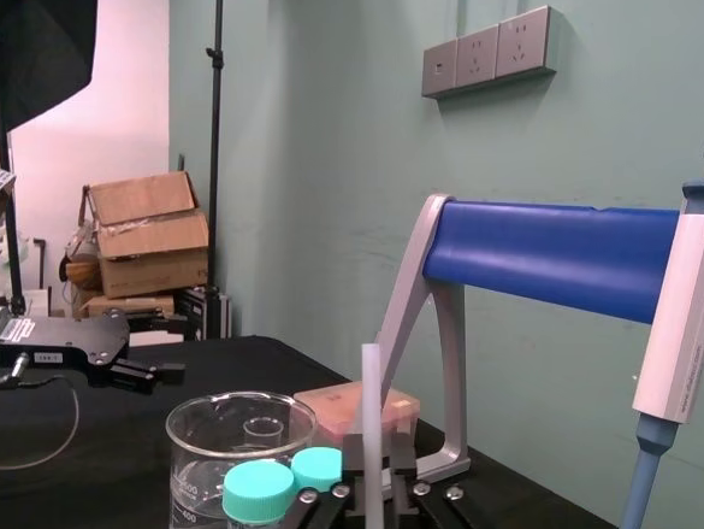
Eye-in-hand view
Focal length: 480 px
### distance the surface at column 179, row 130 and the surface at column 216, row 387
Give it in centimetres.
Approximately 211.7 centimetres

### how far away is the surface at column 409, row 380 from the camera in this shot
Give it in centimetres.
Approximately 102.3 centimetres

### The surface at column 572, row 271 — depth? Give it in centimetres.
Approximately 30.9 centimetres

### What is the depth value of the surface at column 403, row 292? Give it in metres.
Approximately 0.406 metres

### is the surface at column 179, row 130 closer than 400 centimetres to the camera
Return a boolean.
True

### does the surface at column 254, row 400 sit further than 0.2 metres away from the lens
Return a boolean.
True

